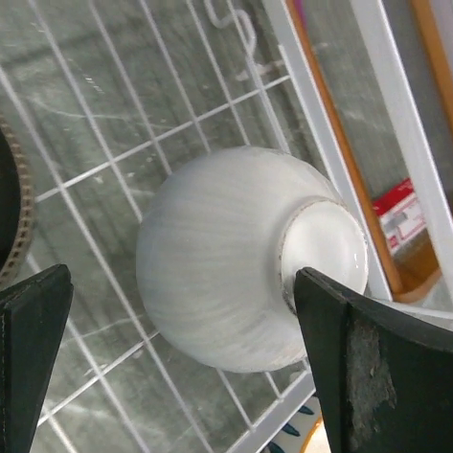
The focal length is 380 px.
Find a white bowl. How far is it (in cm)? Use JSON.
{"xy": [245, 215], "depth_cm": 15.0}
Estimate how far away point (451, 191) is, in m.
0.40
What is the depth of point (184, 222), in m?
0.16
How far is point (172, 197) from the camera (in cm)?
16.7
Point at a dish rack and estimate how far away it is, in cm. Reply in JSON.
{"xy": [120, 91], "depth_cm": 22.8}
